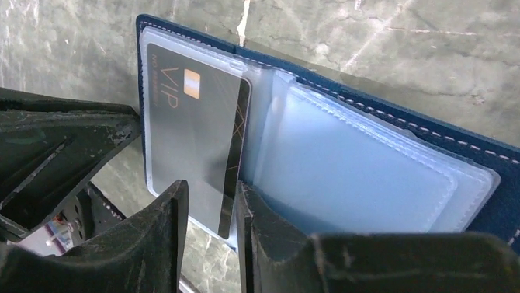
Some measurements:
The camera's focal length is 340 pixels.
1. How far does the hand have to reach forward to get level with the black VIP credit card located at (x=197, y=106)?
21 millimeters
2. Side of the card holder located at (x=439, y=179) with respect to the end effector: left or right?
right
